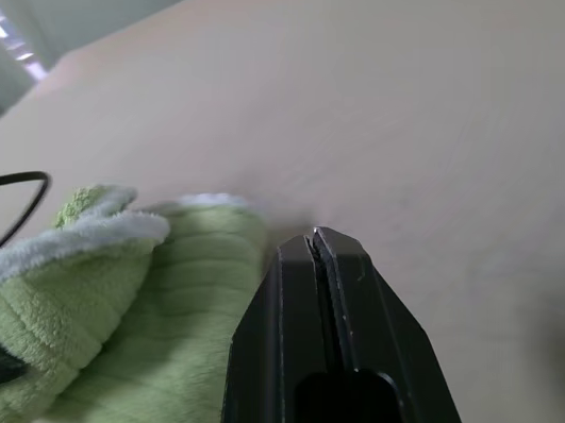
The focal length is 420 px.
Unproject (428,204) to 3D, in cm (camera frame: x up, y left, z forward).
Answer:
(0.3, -6.6, 19.2)

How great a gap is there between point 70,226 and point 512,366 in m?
0.16

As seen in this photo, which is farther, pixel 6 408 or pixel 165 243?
pixel 165 243

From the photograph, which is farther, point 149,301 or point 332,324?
point 149,301

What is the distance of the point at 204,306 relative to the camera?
0.565 ft

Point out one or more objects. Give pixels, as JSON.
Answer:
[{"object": "towel", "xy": [139, 315]}]

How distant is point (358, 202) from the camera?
0.704 feet

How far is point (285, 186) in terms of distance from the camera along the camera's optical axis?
25.1 centimetres

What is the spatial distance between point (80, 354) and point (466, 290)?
14.6 cm

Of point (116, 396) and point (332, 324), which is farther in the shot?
point (116, 396)

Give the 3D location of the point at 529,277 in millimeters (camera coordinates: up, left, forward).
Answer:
(-24, -89, 151)

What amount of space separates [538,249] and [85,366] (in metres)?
0.18

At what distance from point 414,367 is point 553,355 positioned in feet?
0.32

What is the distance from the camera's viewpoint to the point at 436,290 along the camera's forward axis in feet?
0.53

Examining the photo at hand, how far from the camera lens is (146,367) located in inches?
6.47

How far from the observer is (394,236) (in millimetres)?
188

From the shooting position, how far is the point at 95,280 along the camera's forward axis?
0.16 meters

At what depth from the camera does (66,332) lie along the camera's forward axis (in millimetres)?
150
